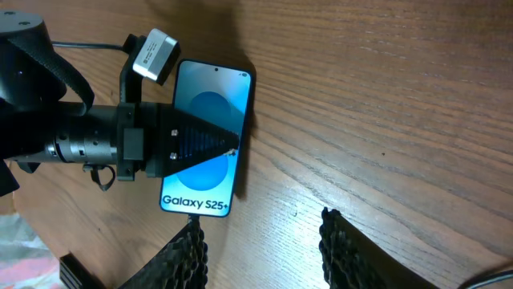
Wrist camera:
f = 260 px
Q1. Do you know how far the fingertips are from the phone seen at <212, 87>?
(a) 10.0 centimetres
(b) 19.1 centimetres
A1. b

